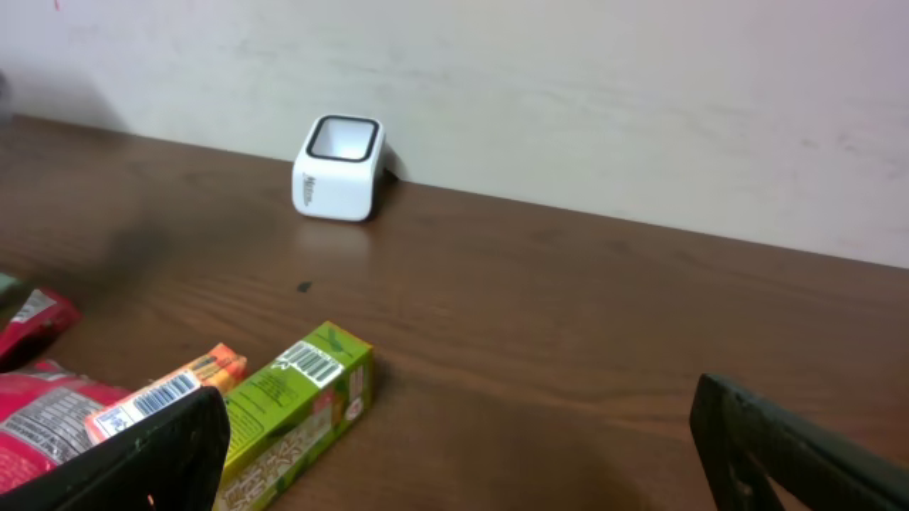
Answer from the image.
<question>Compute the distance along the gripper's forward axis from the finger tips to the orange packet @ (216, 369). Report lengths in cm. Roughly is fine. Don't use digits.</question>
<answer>Twelve centimetres</answer>
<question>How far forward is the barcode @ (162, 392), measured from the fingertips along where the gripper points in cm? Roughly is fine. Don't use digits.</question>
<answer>Ten centimetres</answer>
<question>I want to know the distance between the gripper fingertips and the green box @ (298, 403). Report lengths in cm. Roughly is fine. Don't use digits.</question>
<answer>Sixteen centimetres</answer>
